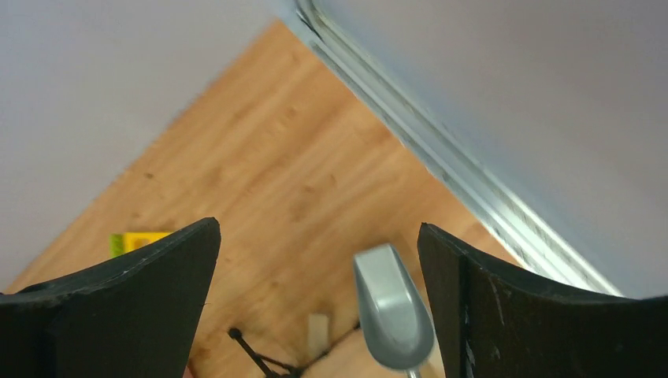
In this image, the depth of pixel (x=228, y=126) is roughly 54.6 centimetres.
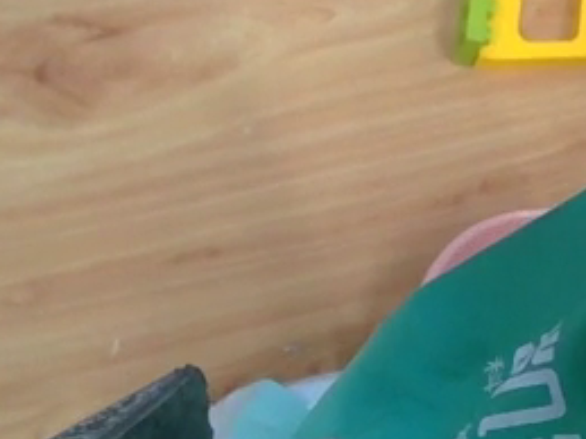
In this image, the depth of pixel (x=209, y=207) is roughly 50.2 centimetres.
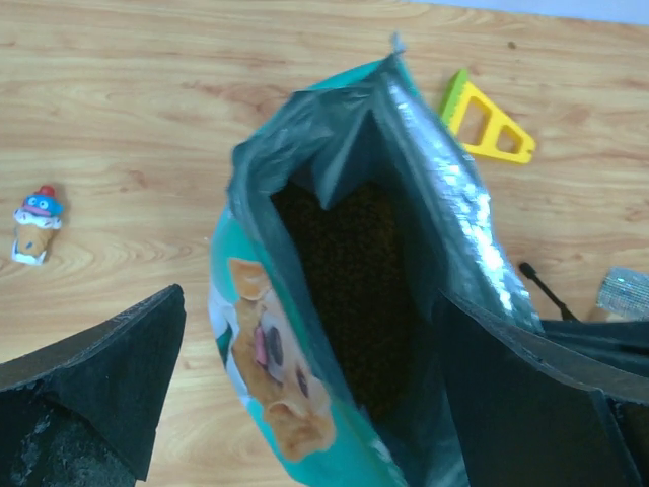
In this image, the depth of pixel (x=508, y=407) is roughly 9.4 centimetres.
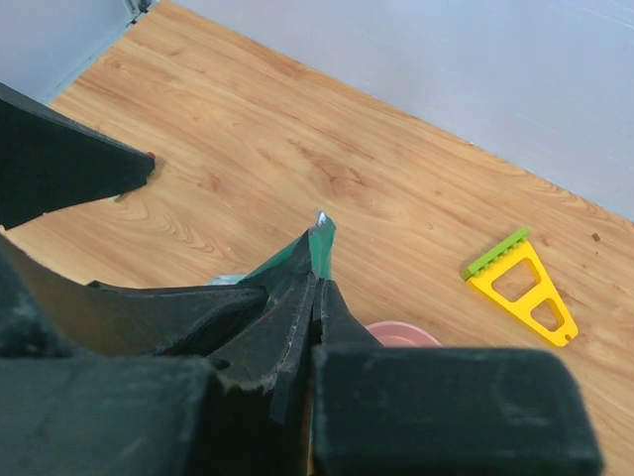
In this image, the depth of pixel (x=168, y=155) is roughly 59.6 centimetres.
